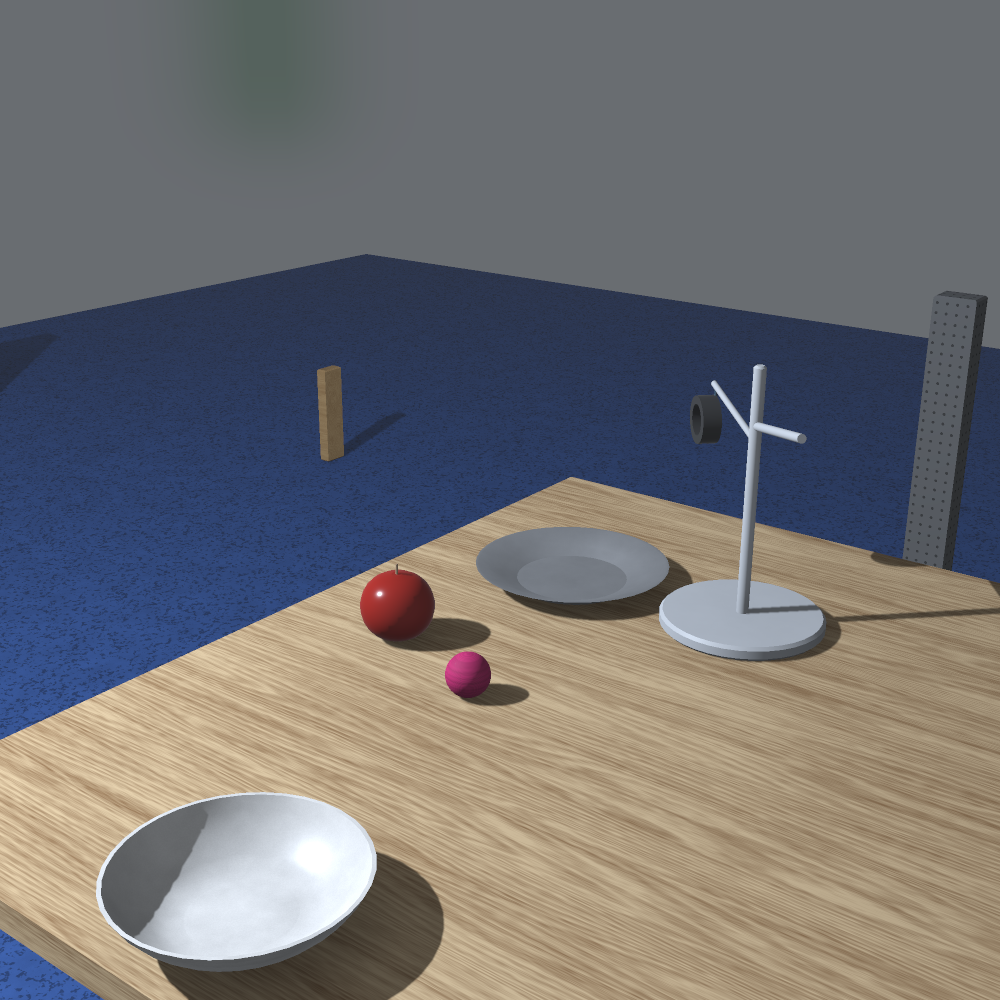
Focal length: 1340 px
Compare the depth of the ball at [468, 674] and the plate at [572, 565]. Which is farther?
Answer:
plate
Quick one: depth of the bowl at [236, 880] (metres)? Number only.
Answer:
0.91
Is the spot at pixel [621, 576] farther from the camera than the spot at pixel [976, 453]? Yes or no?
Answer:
No
